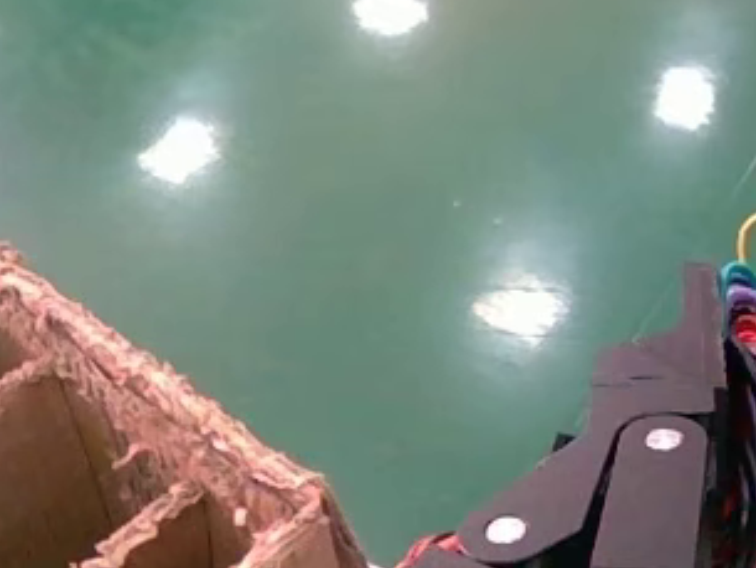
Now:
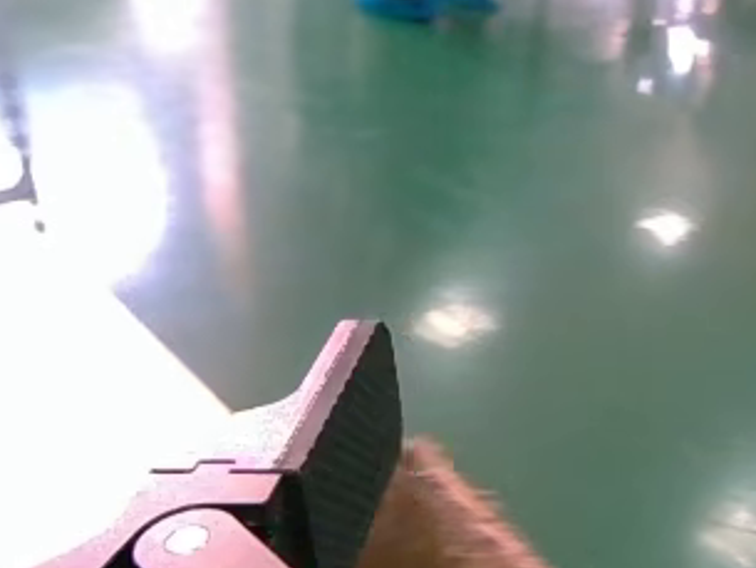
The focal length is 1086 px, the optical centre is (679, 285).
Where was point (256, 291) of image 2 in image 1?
out of view
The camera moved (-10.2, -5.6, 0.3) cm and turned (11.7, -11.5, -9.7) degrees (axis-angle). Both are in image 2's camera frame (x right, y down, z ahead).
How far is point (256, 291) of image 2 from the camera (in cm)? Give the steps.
In image 1: out of view, so can't triangulate
Estimated depth ≈ 220.7 cm
